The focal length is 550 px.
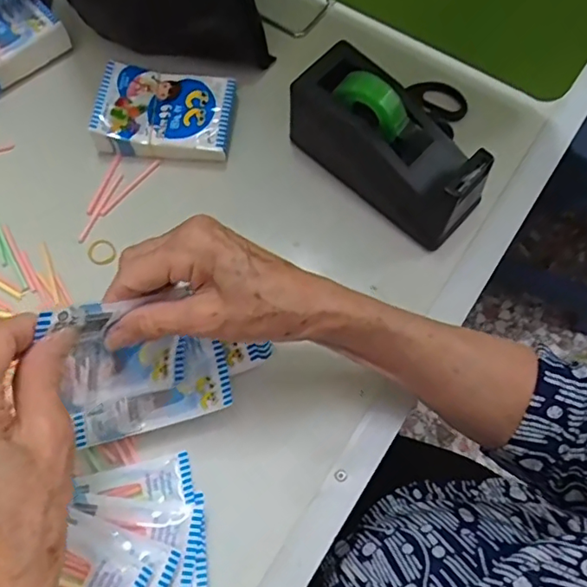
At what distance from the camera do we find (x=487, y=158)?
0.371 meters

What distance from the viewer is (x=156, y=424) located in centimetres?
35.7

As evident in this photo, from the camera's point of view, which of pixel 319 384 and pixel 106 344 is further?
pixel 319 384

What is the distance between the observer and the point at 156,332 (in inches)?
11.57

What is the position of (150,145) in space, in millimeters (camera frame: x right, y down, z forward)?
(-114, -117, 436)

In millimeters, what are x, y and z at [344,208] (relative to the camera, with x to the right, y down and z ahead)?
(39, -66, 423)

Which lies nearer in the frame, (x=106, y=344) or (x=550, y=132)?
(x=106, y=344)

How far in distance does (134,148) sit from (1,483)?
0.968 ft

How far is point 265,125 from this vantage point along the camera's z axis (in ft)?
1.528

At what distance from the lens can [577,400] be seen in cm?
32.7

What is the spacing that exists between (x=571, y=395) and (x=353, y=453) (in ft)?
0.465

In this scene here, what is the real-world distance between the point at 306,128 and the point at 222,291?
0.186 m

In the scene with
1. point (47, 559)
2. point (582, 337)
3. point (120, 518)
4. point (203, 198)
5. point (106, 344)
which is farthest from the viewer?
point (582, 337)

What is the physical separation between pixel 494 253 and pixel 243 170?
0.709 feet

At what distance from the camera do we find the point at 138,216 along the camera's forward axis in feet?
1.415

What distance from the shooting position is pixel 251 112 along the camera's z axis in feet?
1.535

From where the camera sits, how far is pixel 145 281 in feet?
0.935

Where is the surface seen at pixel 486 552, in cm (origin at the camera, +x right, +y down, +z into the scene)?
(13.3, 17.9, 37.9)

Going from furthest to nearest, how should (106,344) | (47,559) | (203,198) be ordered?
(203,198) → (106,344) → (47,559)

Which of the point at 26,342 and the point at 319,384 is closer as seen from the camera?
the point at 26,342

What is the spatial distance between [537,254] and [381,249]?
0.854m

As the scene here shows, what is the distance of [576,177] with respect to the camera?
2.593ft

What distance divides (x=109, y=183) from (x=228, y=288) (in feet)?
0.703
